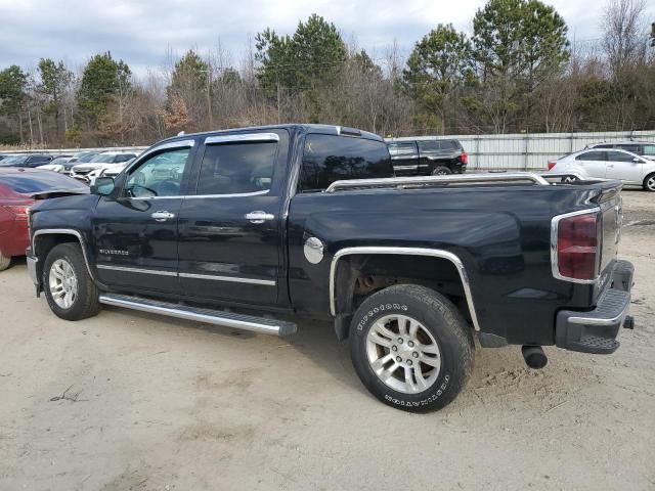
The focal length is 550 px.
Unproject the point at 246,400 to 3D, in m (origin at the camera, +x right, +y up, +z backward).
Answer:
(-0.58, -1.11, -3.92)

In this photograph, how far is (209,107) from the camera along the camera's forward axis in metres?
44.2

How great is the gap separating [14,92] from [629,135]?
70.7 m

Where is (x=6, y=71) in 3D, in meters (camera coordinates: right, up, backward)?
(-40.39, 21.97, -69.06)

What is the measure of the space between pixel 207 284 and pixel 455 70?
4138 cm

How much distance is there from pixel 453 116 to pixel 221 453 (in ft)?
135

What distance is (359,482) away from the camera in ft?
9.62

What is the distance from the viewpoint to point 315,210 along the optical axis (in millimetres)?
3867

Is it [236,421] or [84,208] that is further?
[84,208]

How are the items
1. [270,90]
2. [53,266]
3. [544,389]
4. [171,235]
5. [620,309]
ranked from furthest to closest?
[270,90]
[53,266]
[171,235]
[544,389]
[620,309]

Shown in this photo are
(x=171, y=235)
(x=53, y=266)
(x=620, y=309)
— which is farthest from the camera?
(x=53, y=266)

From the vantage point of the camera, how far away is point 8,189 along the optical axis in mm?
8578

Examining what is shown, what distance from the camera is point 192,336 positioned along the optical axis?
5277 mm

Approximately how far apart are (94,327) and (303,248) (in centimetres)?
288

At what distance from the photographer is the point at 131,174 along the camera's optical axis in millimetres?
5184

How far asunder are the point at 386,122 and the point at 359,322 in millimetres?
41413

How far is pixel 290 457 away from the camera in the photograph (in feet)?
10.5

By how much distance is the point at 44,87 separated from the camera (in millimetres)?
70375

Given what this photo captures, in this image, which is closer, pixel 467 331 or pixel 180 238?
pixel 467 331

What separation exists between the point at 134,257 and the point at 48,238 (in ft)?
5.22

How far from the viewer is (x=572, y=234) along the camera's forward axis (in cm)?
300

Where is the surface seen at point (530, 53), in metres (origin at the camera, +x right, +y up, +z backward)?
(14.28, 13.49, -38.56)
